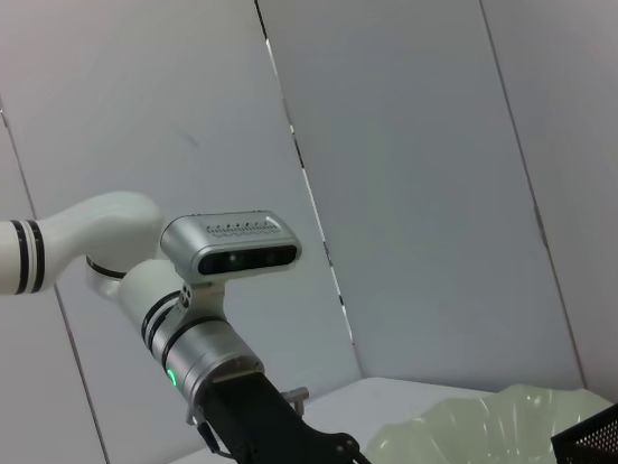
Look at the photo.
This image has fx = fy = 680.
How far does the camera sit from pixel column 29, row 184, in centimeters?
87.9 centimeters

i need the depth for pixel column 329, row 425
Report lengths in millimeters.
883 millimeters

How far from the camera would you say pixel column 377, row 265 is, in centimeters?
97.6 centimeters

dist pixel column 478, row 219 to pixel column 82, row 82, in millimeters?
550 millimeters

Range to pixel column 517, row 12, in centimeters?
69.9 centimeters

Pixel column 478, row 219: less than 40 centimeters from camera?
nope

